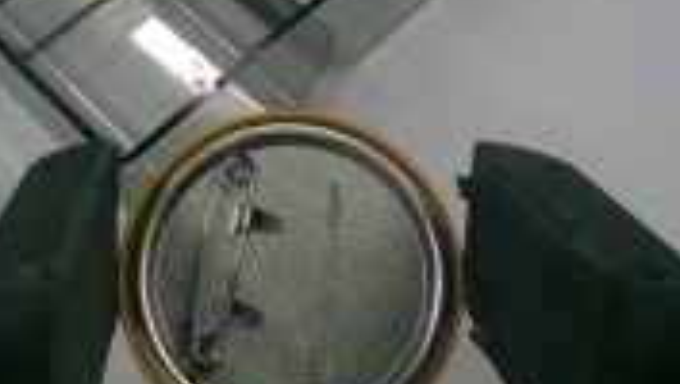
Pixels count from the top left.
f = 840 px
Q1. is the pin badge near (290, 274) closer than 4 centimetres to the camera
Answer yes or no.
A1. No

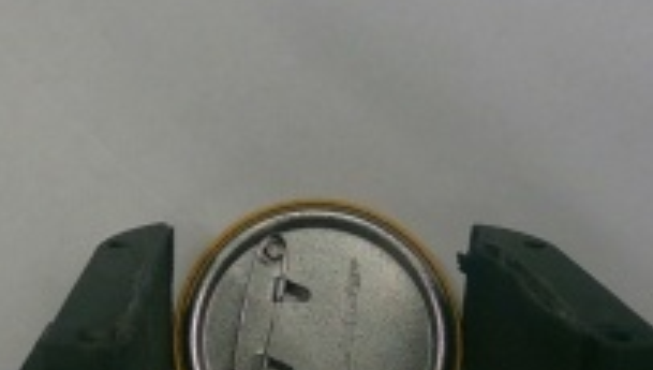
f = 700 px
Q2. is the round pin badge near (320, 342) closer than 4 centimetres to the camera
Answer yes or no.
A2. No

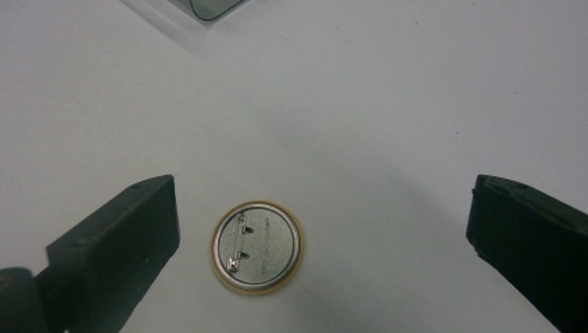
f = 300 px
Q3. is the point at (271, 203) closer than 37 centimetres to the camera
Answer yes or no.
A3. Yes

